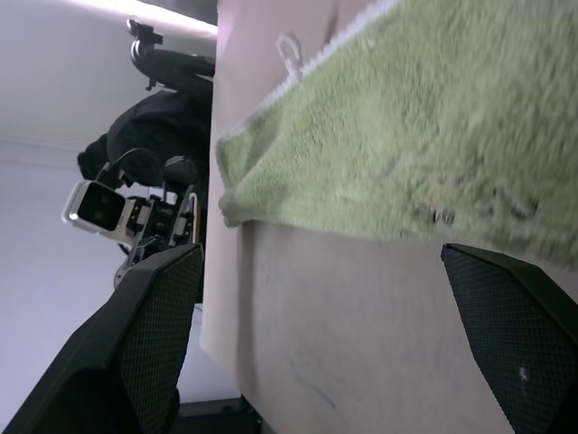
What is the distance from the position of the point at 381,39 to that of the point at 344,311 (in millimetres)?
141

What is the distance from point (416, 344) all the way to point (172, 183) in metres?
0.269

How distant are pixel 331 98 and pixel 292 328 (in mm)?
167

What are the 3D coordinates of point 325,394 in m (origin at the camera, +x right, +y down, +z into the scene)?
(0.026, 0.108, 0.217)

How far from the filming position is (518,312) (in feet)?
0.229

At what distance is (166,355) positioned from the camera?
2.89 inches

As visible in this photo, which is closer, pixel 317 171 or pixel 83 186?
pixel 317 171

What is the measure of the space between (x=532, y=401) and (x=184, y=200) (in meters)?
0.316

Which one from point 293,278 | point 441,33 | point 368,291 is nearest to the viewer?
point 441,33

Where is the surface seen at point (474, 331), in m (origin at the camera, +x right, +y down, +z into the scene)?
(0.047, 0.028, 0.087)

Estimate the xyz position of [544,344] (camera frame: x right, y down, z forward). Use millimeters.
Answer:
(47, 23, 63)

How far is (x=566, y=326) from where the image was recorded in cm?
6.0

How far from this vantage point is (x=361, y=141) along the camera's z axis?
6.86 inches

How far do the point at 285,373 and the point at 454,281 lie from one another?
0.213 m

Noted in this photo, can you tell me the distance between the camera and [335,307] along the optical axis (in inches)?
8.41

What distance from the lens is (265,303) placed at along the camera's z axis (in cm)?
32.8

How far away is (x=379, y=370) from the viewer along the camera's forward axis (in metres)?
0.171

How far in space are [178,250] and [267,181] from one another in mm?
189

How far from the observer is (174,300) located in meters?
0.080

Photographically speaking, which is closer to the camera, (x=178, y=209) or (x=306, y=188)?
(x=306, y=188)

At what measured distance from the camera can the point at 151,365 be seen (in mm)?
67

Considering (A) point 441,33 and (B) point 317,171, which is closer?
(A) point 441,33

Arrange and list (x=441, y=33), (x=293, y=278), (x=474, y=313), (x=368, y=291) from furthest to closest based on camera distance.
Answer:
(x=293, y=278) → (x=368, y=291) → (x=441, y=33) → (x=474, y=313)
